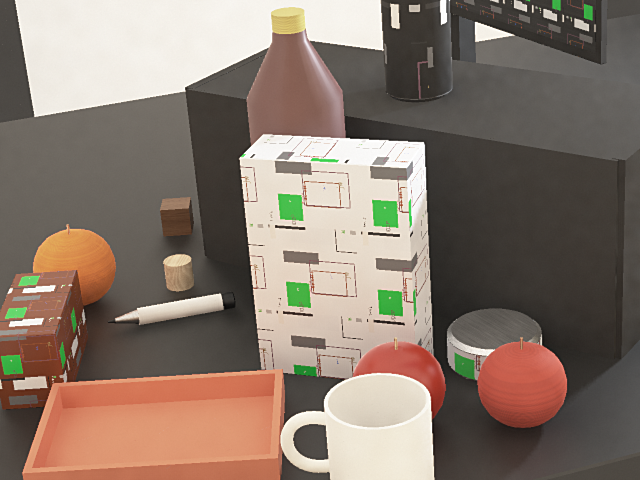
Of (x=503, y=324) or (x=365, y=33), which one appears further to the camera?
(x=365, y=33)

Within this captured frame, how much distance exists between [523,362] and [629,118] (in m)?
0.272

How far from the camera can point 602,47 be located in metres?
1.543

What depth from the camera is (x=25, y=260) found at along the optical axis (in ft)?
5.088

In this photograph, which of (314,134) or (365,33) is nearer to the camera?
(314,134)

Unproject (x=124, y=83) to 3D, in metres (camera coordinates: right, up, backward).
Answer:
(-0.528, 0.423, -3.784)

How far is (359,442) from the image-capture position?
105.5cm

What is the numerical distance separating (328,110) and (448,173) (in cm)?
13.0

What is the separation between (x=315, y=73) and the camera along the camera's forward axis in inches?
49.08

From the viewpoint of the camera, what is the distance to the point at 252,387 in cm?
124.2

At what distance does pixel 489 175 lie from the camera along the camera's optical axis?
126.5cm

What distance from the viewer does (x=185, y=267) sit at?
1.446 meters

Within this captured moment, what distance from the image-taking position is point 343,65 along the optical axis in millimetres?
1475

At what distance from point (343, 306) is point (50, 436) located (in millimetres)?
276

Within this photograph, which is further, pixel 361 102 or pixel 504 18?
pixel 504 18

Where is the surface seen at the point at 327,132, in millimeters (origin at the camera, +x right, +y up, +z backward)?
(7, 97, -1257)

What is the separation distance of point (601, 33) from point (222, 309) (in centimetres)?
52.0
